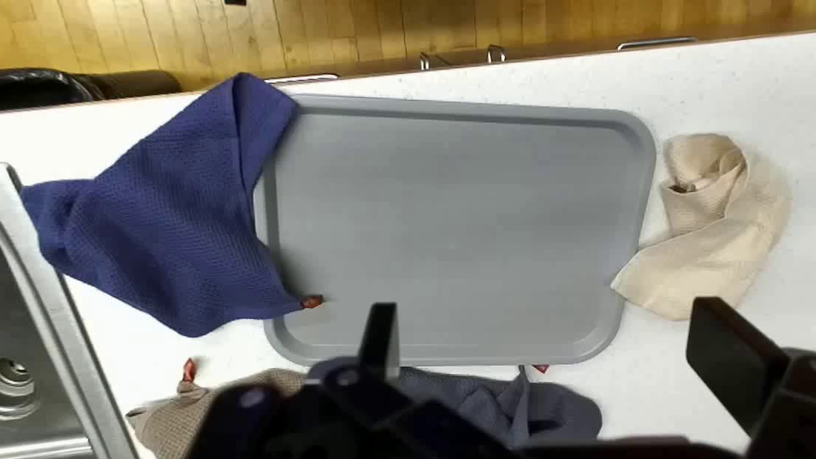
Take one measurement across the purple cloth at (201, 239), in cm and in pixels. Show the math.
Actual span ≈ 20.6 cm
Endpoints: (147, 136), (243, 319)
Apparent span = √((243 − 147)² + (319 − 136)²) = 207 px
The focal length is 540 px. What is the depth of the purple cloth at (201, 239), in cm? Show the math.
Depth = focal length × actual span ÷ apparent span = 540 × 20.6 ÷ 207 = 53.7 cm
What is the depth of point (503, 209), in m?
0.588
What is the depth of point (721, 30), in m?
1.391
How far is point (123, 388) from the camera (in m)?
0.632
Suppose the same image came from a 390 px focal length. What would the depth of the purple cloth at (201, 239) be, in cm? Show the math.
Depth = focal length × actual span ÷ apparent span = 390 × 20.6 ÷ 207 = 38.8 cm
